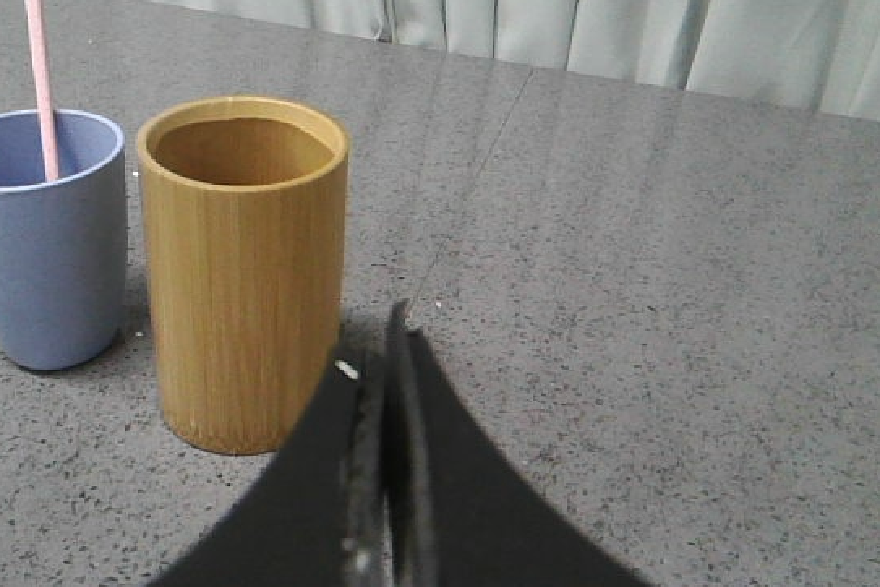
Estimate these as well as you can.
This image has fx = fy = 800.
Q1. Turning the camera which way, right or left, would fail to move the blue cup toward the centre of the frame?
A1. right

Q2. Is a small rightward camera yaw a good way to centre the bamboo holder @ (243, 172)?
A2. no

Q3. Is a rightward sweep from the image centre the one that risks meeting the blue cup?
A3. no

